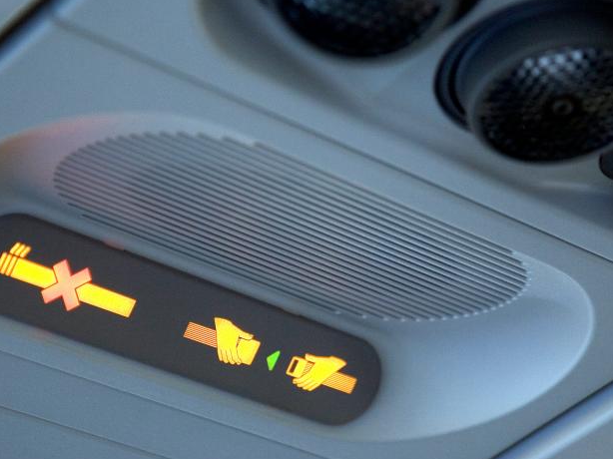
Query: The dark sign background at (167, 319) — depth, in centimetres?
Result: Approx. 35.7 centimetres
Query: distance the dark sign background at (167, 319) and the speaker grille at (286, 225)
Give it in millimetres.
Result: Approx. 39 millimetres
